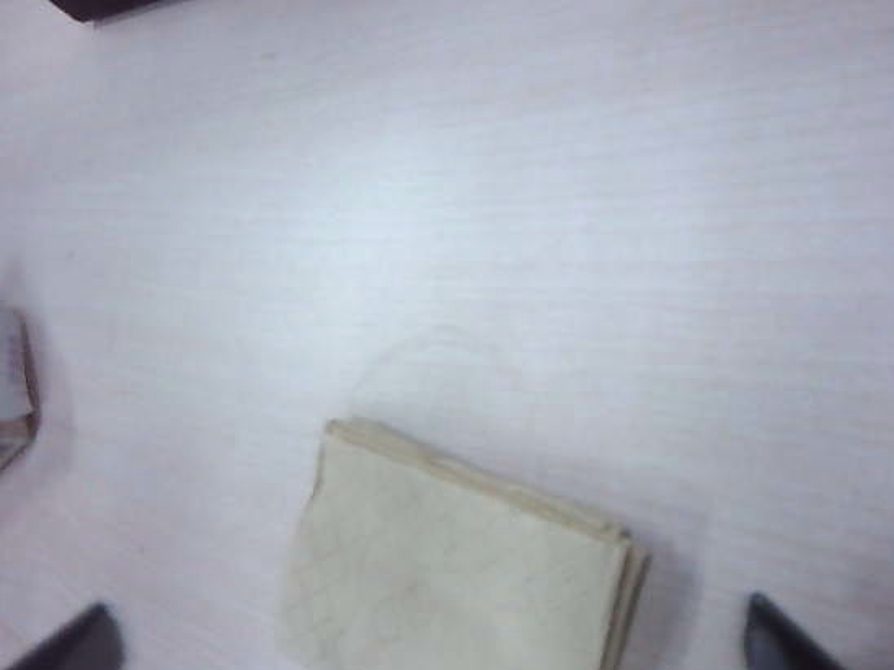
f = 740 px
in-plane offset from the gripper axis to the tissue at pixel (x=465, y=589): Right: 0.1 centimeters; down: 3.1 centimeters
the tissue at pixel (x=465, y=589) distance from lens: 13.6 centimeters
